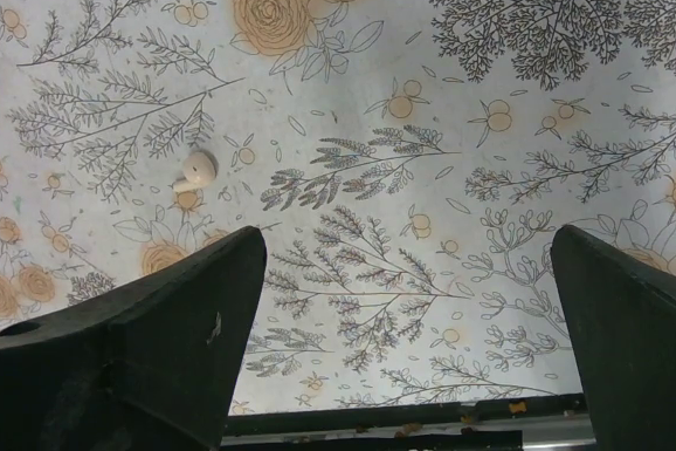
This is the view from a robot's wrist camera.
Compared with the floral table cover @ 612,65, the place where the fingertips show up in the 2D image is lower.
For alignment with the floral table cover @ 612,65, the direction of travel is right.
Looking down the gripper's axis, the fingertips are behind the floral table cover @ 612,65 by 0.096 meters.
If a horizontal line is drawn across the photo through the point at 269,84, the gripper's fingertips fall below it.
